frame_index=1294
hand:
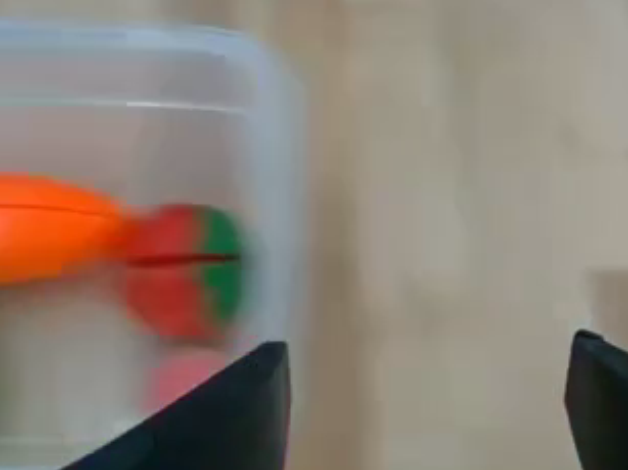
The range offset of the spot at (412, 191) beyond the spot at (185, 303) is 47 mm.
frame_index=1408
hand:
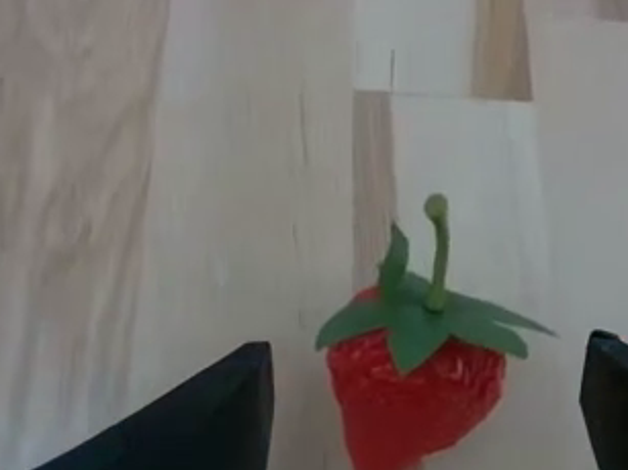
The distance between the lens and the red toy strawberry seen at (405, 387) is 105 mm.
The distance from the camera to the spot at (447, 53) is 163 mm.
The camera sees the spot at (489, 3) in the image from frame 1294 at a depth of 304 mm.
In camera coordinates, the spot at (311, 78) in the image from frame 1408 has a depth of 158 mm.
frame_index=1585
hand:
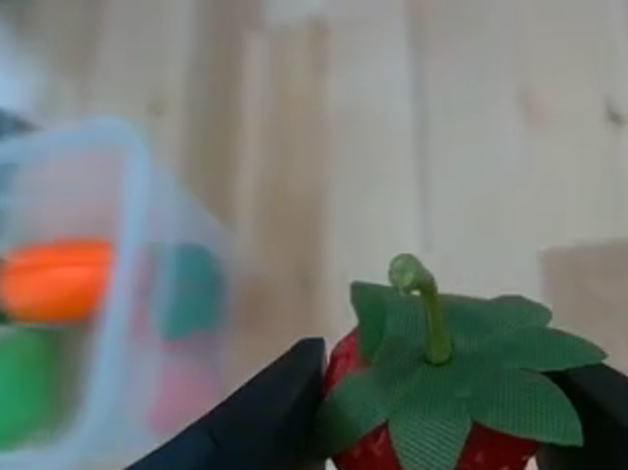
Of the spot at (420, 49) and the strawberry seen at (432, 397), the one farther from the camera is the spot at (420, 49).
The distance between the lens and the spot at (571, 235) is 234 mm.
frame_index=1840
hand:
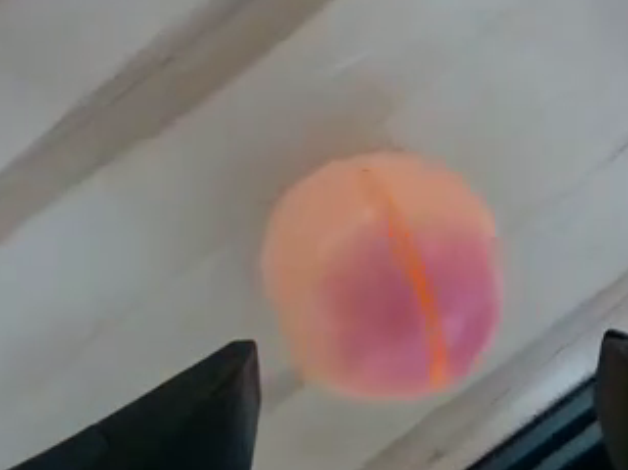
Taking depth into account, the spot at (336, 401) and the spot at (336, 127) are 76 mm apart.
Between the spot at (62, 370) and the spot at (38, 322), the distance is 15 mm.
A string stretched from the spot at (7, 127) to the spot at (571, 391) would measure 164 mm.
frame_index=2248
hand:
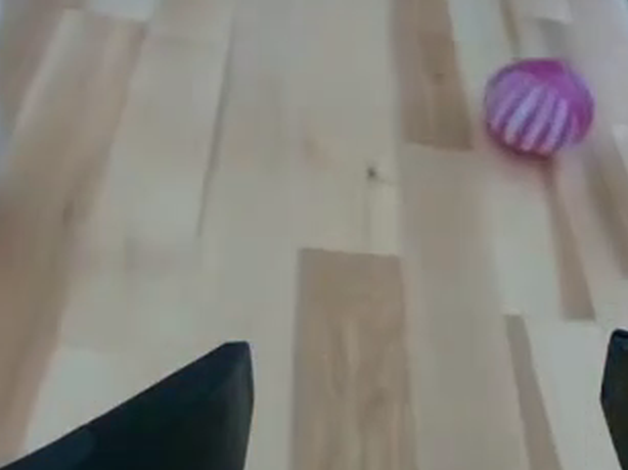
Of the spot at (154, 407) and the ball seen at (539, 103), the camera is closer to the spot at (154, 407).
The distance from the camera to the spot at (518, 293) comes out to 292 mm.
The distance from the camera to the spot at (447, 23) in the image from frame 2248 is 418 mm.
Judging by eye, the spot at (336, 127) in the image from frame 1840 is 156 mm from the camera.
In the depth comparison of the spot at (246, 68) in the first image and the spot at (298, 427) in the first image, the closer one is the spot at (246, 68) in the first image.
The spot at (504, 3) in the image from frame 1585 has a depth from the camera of 284 mm.
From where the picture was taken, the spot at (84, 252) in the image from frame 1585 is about 302 mm away.
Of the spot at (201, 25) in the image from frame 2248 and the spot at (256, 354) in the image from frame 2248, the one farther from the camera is the spot at (201, 25) in the image from frame 2248.
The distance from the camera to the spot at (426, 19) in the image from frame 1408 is 166 mm.
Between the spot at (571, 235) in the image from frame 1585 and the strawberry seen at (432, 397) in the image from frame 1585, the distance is 172 mm.
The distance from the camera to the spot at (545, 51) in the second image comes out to 165 mm.
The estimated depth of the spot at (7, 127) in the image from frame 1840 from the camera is 149 mm.
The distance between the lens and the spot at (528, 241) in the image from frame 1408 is 147 mm.
